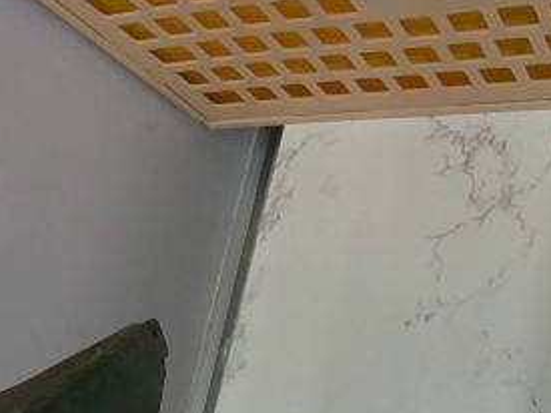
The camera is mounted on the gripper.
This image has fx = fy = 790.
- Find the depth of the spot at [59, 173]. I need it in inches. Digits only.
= 14.9
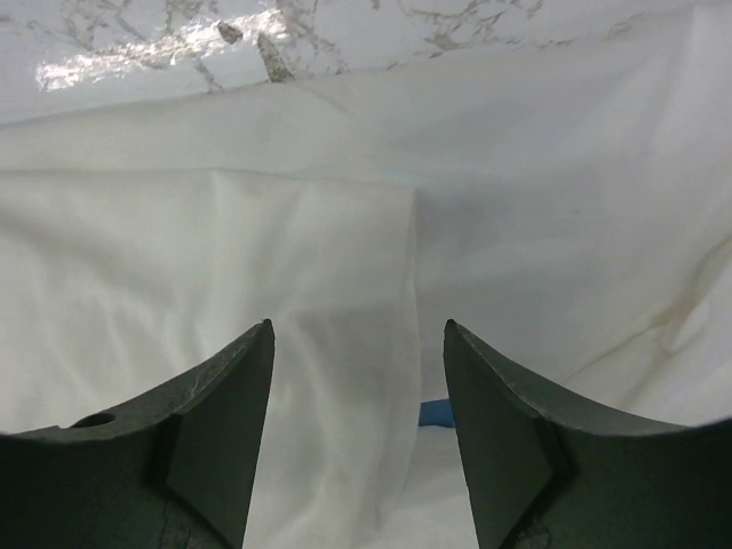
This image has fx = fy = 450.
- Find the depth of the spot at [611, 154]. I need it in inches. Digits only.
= 6.6
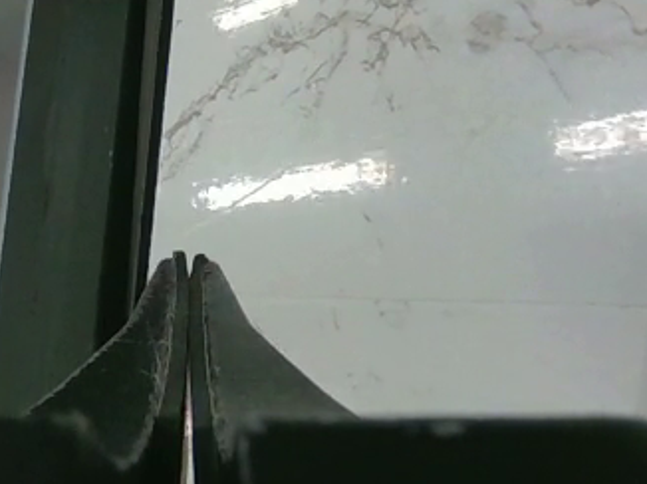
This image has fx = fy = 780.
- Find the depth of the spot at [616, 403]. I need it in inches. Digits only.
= 7.7
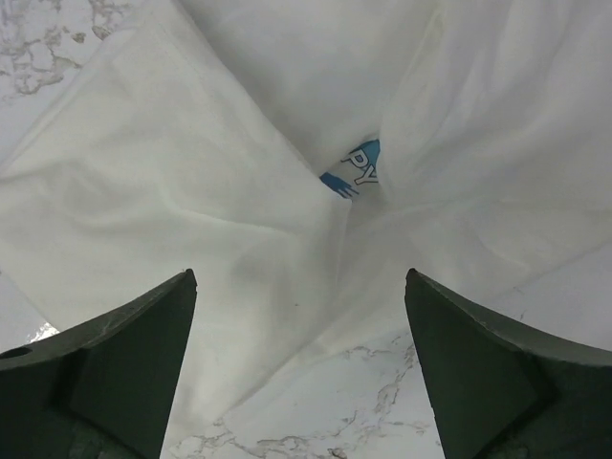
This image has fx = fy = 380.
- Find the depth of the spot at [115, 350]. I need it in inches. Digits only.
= 3.4
